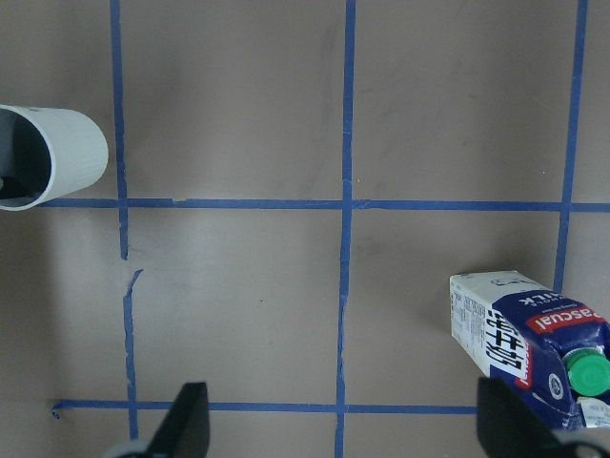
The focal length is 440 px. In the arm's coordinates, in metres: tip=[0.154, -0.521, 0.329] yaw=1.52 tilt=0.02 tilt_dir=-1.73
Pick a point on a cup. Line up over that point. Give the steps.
Cup: pixel (53, 150)
Spot straight below the gripper: (325, 254)
Error right in the image ≈ -0.222 m
Error up in the image ≈ 0.108 m
Image right, in the arm's axes = (cos(yaw), sin(yaw)) = (cos(1.52), sin(1.52)) = (0.051, 0.999)
Image up, in the arm's axes = (-sin(yaw), cos(yaw)) = (-0.999, 0.051)
Move = error right × image right + error up × image up = -0.222 × (0.051, 0.999) + 0.108 × (-0.999, 0.051) = (-0.119, -0.216) m
Goal = tip + move = (0.154, -0.521) + (-0.119, -0.216) = (0.035, -0.737) m
Length of the move = √((-0.119)² + (-0.216)²) = 0.247 m
Lined up already (within 0.02 m)? 0.247 ≥ 0.02, so no
